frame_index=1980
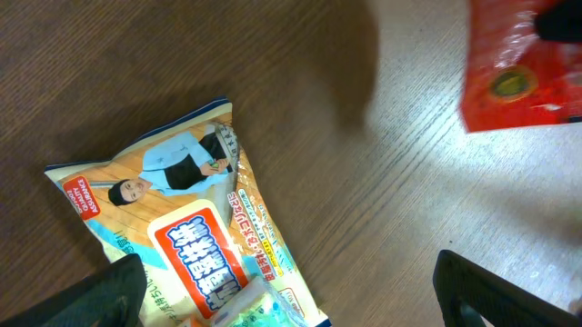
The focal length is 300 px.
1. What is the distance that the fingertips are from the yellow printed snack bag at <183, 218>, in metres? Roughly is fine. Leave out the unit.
0.14
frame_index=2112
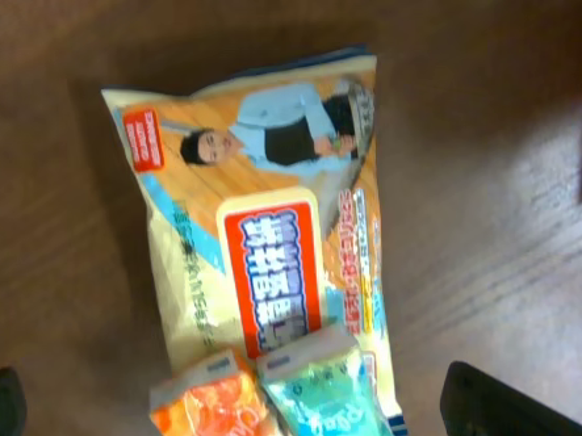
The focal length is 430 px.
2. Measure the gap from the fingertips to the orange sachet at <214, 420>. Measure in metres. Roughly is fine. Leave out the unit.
0.13
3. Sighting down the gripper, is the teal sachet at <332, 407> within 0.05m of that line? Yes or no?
No
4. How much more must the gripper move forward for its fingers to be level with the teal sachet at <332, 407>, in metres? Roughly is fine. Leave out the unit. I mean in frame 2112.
0.08
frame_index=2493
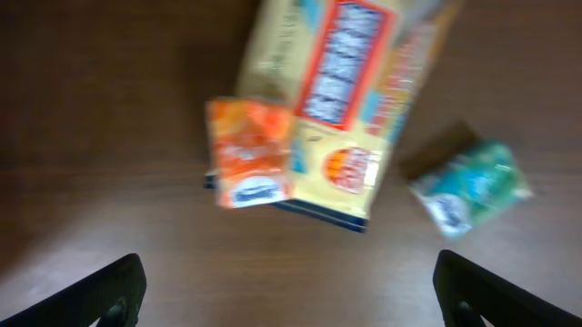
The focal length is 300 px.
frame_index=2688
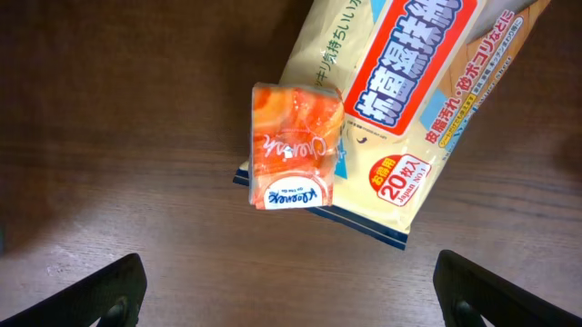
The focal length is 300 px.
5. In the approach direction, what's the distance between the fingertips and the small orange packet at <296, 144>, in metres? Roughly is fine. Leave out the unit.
0.09
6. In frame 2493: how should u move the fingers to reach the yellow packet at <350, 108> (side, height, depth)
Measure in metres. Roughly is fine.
right 0.04, then up 0.01, then forward 0.14
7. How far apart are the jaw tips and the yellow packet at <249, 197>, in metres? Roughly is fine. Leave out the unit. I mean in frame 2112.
0.12
